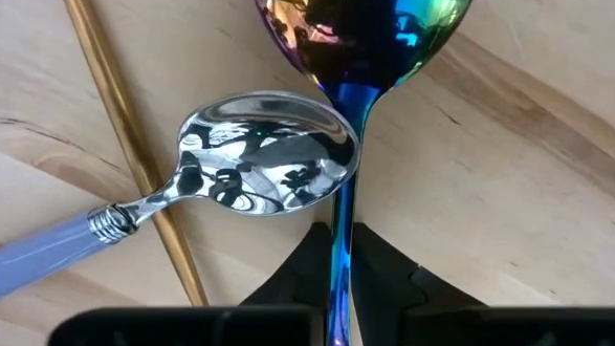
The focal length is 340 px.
nearest to cam (pixel (20, 122)|pixel (378, 19))	pixel (378, 19)
lens-to-pixel (453, 81) distance (inches)	3.3
pixel (369, 172) distance from viewpoint (inches)	3.8
pixel (107, 60) → pixel (378, 19) length (inches)	2.6
lens-to-pixel (320, 144) distance (inches)	3.0
range pixel (453, 81) to pixel (20, 122) (inches)	4.6
pixel (107, 60) range from camera (inches)	3.3
